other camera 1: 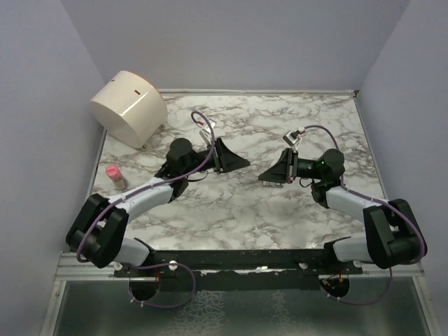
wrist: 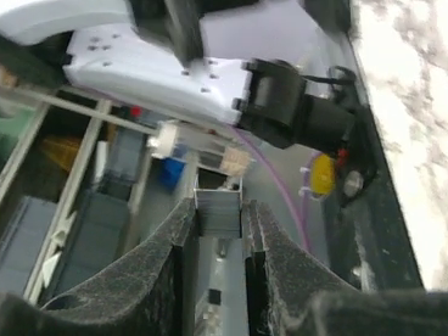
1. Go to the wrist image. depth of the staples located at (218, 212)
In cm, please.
13.1 centimetres, roughly.
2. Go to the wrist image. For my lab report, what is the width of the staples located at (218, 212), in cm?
Something like 1.2 centimetres.
